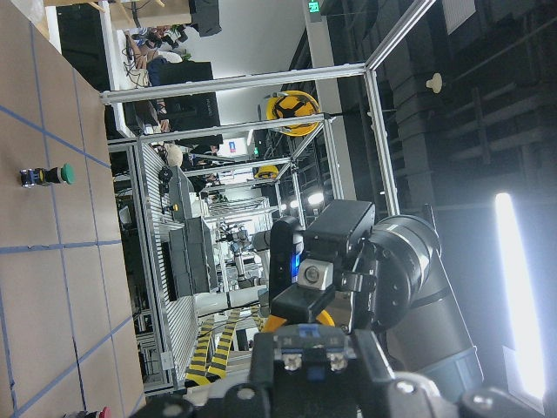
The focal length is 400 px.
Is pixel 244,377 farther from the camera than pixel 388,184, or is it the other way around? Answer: pixel 388,184
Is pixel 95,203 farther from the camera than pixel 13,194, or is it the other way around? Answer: pixel 95,203
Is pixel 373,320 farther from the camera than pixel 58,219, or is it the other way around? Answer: pixel 58,219
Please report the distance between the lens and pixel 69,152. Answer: 96.4 centimetres
